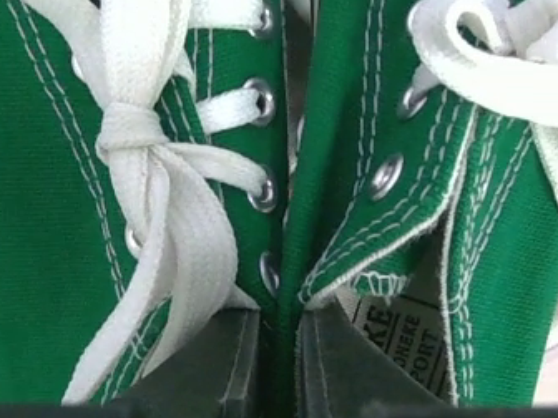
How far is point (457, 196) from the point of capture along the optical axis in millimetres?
111

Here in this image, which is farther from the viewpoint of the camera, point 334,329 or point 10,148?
point 10,148

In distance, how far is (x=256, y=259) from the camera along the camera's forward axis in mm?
117

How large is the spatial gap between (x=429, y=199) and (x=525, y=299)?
4.1 cm

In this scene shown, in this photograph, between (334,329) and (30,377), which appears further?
(30,377)

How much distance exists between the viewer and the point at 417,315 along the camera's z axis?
120mm

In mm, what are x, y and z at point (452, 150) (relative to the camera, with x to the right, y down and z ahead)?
(29, -10, 107)

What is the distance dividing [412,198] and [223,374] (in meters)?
0.04

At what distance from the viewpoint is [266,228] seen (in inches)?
4.69

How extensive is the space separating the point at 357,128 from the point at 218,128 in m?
0.03

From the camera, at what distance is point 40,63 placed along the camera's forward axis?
0.12 m

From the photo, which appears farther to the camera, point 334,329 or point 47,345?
point 47,345

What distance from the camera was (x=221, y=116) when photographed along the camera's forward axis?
11.9cm

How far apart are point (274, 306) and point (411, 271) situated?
0.03 m

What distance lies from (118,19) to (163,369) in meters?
0.06

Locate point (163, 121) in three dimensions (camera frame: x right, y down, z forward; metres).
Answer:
(-0.021, -0.016, 0.116)

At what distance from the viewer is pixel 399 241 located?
107 millimetres

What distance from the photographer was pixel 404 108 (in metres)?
0.12

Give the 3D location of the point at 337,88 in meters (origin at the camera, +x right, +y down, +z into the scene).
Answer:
(0.011, -0.023, 0.122)

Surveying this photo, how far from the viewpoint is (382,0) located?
0.399 feet

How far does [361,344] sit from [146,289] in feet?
0.11
